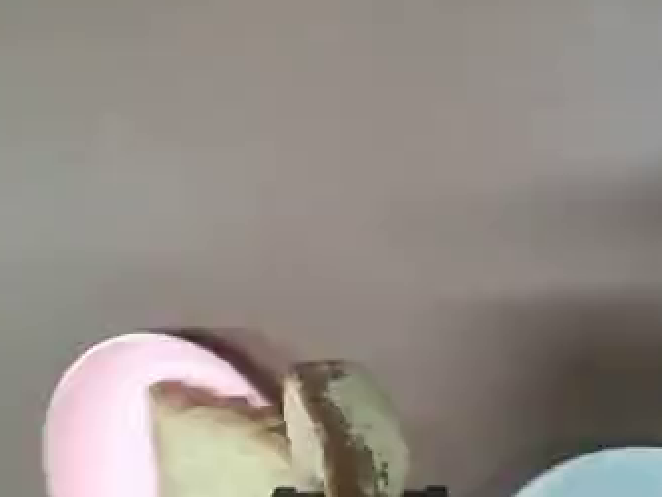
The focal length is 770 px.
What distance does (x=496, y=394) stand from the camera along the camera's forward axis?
388mm

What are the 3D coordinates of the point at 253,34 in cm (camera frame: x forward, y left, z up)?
(43.1, 4.1, 11.6)

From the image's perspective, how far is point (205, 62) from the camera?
449mm

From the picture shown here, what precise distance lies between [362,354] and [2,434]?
31.0 centimetres

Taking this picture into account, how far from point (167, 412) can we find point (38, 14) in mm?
261

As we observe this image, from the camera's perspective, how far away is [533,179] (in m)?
0.365

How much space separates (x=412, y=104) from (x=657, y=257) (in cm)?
14.2

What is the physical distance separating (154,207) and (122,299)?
6.7 cm

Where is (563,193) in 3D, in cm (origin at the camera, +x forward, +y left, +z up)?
(35.9, -11.1, 2.6)

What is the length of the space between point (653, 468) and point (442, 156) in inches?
7.16

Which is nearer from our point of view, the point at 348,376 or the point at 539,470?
the point at 348,376

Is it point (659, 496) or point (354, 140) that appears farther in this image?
point (354, 140)

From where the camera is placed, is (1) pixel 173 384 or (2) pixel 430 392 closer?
(2) pixel 430 392

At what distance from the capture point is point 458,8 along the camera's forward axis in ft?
1.225

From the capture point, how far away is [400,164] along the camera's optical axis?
39.8 centimetres

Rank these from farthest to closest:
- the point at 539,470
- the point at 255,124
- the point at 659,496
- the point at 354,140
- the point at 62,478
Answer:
the point at 62,478
the point at 255,124
the point at 354,140
the point at 539,470
the point at 659,496

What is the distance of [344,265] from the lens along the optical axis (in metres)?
0.422

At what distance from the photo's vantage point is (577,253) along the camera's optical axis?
1.178 feet

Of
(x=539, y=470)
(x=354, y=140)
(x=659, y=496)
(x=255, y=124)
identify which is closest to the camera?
(x=659, y=496)

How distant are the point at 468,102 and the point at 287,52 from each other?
0.107 meters

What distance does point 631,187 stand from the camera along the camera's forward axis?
344 mm

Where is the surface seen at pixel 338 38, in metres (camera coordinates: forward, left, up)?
(0.407, -0.005, 0.109)

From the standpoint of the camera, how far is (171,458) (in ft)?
1.517
